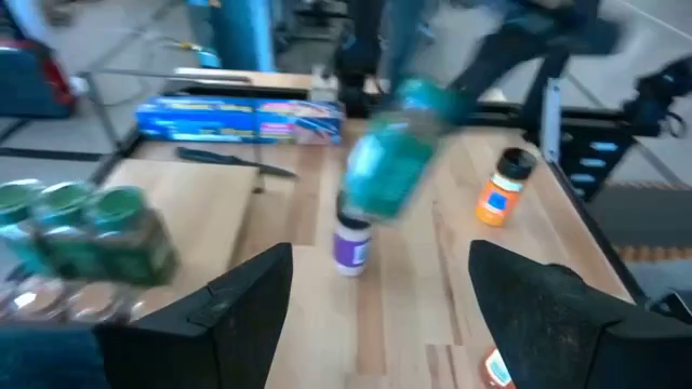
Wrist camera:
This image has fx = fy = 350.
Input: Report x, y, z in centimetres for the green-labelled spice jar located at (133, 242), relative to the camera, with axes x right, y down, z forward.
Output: -19.0, 4.0, 30.8
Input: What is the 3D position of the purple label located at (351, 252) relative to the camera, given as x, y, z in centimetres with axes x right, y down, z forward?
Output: 0.4, 6.4, 40.8
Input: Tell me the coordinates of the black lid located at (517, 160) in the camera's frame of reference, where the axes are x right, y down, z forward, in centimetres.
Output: 22.1, -4.9, 45.6
